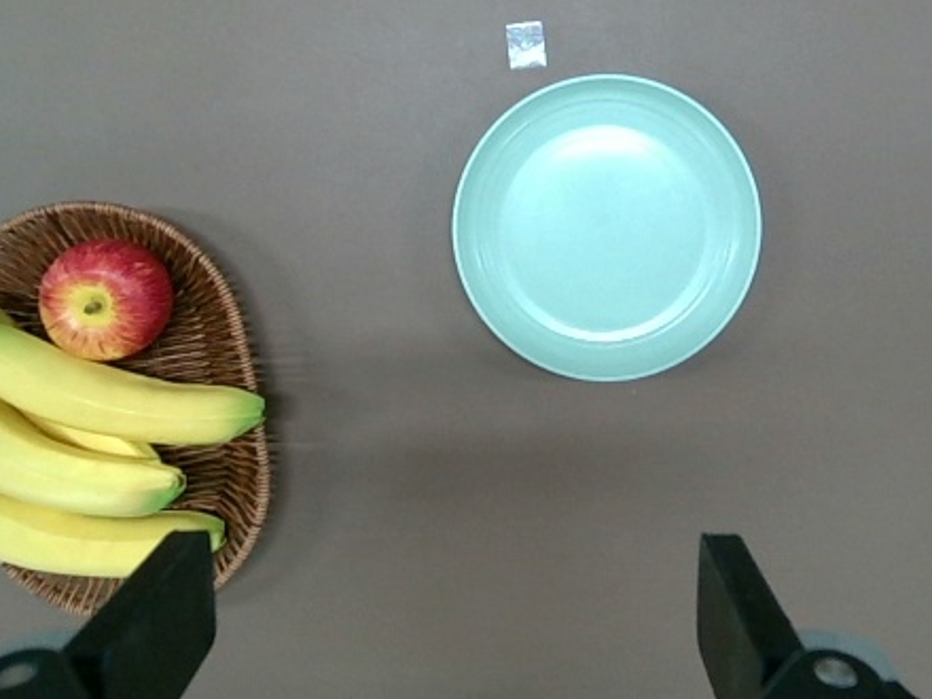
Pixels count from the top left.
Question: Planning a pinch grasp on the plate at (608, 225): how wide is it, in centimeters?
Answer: Approx. 19.9 cm

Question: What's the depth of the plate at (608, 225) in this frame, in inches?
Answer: Approx. 21.3 in

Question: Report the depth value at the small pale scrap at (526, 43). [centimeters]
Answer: Approx. 54.1 cm

